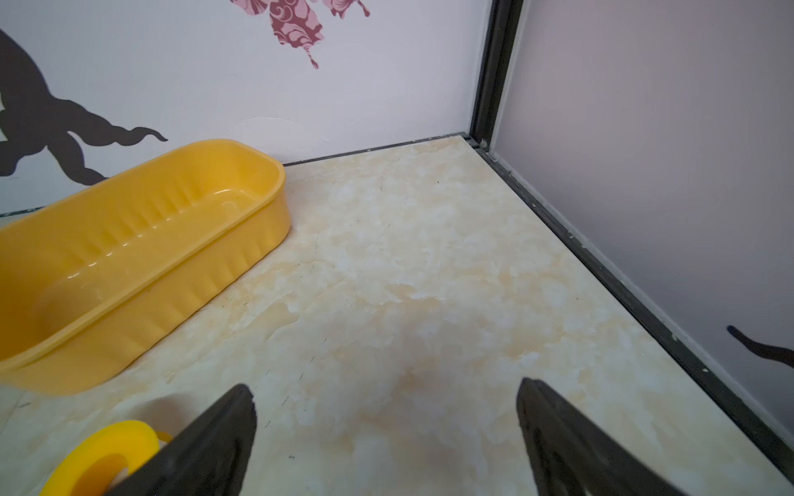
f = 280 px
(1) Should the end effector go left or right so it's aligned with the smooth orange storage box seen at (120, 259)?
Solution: left
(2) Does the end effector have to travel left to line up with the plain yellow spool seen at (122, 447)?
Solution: yes
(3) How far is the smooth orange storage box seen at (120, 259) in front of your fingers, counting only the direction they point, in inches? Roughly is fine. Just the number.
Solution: 7
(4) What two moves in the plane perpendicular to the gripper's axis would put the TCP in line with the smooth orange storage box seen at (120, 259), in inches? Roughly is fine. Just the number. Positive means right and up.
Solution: -11, -2
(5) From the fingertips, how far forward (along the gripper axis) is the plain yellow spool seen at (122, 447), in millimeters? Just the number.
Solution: 32
